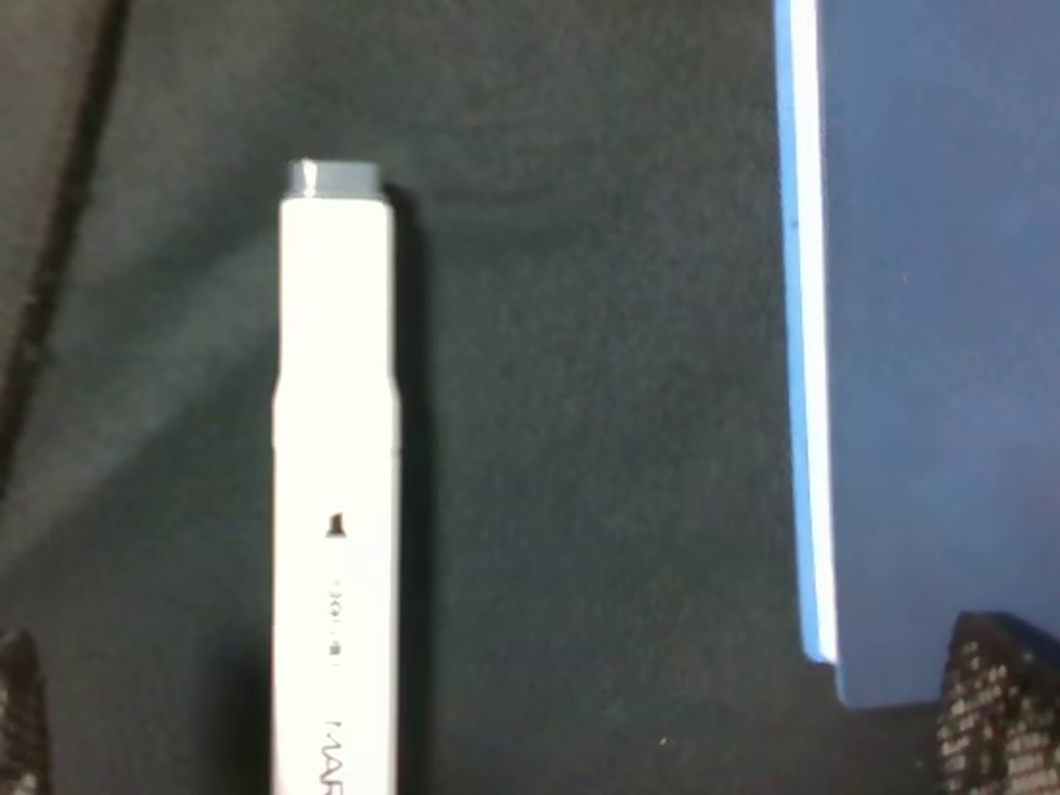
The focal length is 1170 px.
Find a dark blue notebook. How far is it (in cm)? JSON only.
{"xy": [916, 52], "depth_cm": 15.1}
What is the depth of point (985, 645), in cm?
10.4
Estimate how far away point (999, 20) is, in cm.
15.1
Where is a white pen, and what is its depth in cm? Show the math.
Pixel: (335, 399)
Edge pixels: (275, 515), (396, 516)
Span in pixels = sqrt((396 - 275)^2 + (516 - 515)^2) = 121 px
True span: about 1.5 cm
Distance from the camera = focal length * true span / span in pixels = 1170 * 1.5 / 121 = 14.5 cm
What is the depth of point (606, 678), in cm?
16.5
